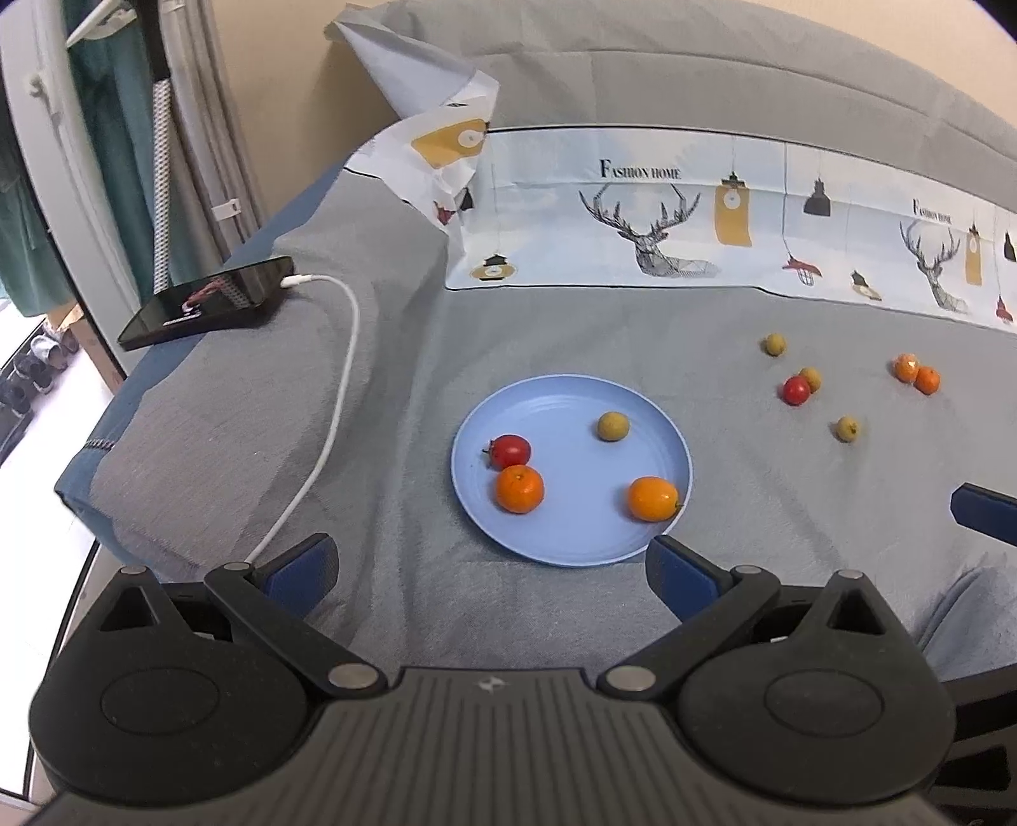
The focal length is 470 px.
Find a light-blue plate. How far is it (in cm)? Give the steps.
Pixel: (580, 526)
Edges: (451, 470), (691, 470)
Size in the image = 691 - 451 = 240 px
True size ≈ 19.7 cm
Depth = focal length · true size / size in the image = 470 · 19.7 / 240 = 38.6 cm
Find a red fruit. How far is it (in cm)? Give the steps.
Pixel: (506, 451)
Edges: (488, 455), (530, 446)
Size in the image = √((530 - 488)² + (455 - 446)²) = 43 px
True size ≈ 3.6 cm
Depth = focal length · true size / size in the image = 470 · 3.6 / 43 = 39.3 cm
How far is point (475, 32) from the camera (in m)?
0.516
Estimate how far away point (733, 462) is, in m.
0.394
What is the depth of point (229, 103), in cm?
70.1
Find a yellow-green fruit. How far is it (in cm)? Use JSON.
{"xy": [612, 426], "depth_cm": 40.6}
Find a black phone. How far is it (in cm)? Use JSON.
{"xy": [241, 297], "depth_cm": 29.7}
